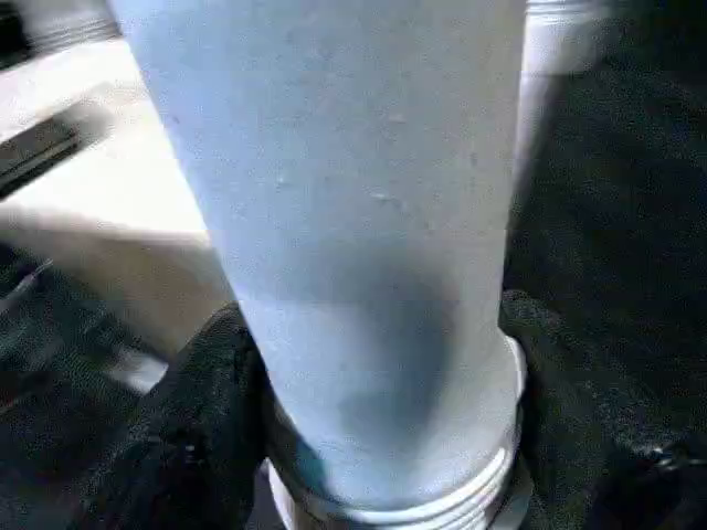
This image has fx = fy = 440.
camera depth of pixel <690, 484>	5.4 cm
